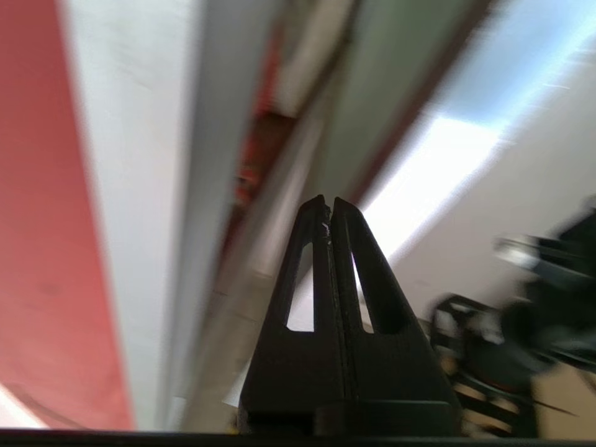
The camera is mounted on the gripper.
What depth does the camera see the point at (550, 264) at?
0.314 meters

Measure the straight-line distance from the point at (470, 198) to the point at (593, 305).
0.594 meters

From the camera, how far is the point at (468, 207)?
0.890 meters

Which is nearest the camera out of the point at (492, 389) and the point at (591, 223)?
the point at (591, 223)

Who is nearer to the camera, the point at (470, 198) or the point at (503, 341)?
the point at (503, 341)

